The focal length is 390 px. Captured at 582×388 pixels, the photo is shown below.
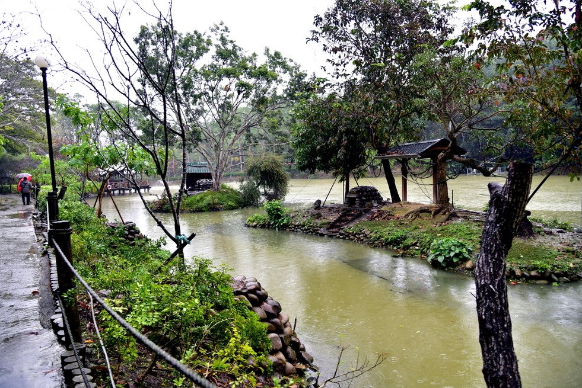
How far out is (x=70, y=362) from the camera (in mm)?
2842

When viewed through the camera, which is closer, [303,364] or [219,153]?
[303,364]

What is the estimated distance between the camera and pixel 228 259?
1034 centimetres

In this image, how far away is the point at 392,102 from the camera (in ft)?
40.1

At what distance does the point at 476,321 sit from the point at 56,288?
5435mm

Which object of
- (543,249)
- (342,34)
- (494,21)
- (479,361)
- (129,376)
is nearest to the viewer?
(129,376)

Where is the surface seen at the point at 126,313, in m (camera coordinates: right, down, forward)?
(-1.36, 0.99, 3.23)

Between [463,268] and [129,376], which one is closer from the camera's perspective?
[129,376]

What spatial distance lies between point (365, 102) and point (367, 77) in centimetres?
93

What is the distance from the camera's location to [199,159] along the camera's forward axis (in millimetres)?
57014

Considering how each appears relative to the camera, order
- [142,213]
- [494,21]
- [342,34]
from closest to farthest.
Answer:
[494,21]
[342,34]
[142,213]

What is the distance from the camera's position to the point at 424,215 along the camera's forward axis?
38.6 feet

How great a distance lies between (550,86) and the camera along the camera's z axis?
702 centimetres

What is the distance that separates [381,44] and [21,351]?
12101 mm

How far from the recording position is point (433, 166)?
40.2ft

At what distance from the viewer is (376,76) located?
12499 mm

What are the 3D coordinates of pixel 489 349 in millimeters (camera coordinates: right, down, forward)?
(1372, 1077, 2718)

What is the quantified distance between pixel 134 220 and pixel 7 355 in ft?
51.8

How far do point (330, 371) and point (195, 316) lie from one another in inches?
87.1

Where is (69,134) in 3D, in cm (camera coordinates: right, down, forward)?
(-1972, -529, 3469)

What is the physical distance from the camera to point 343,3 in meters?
12.4

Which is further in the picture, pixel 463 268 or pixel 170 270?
pixel 463 268

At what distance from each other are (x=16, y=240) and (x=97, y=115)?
3242mm
